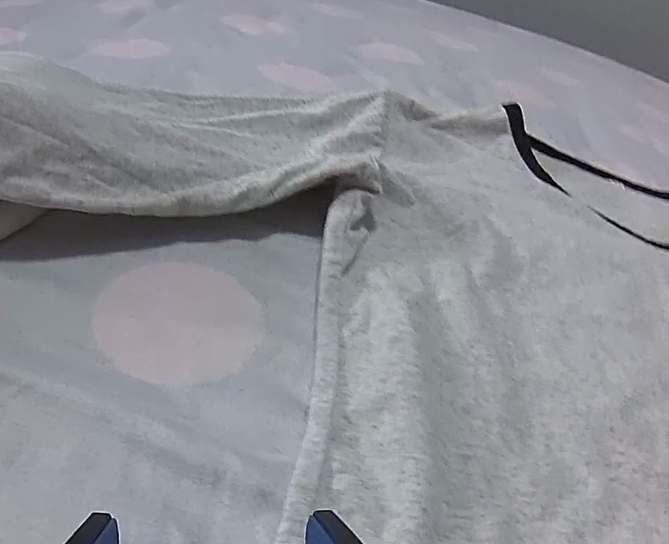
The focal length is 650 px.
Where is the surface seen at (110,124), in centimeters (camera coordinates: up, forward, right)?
(7.6, 30.5, -10.8)

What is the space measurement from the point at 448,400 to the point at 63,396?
145mm

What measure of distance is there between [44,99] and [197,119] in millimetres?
131

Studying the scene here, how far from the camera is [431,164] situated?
0.437 m

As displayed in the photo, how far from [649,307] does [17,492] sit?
340 millimetres

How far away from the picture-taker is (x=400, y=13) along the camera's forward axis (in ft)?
2.958

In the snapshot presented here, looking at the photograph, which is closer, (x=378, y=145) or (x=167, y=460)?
(x=167, y=460)

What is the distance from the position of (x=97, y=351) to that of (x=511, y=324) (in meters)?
0.189

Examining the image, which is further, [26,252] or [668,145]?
[668,145]

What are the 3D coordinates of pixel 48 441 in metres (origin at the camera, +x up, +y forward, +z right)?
(-0.054, 0.191, -0.092)

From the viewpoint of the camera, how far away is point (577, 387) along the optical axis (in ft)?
0.907

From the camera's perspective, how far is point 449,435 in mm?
234

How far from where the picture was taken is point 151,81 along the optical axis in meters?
0.477

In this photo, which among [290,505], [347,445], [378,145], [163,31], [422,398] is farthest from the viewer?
[163,31]

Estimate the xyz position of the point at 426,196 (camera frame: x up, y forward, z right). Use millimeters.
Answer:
(46, 393, 56)

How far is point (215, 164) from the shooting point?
338 mm

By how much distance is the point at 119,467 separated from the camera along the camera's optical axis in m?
0.190

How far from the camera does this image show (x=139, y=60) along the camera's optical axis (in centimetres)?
51.9

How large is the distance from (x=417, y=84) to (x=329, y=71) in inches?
3.28

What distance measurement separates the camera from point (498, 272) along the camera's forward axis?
341 millimetres

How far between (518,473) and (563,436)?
0.034m

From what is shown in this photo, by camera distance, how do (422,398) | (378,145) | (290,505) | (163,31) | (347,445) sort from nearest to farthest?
(290,505)
(347,445)
(422,398)
(378,145)
(163,31)

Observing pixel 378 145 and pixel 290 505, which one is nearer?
pixel 290 505
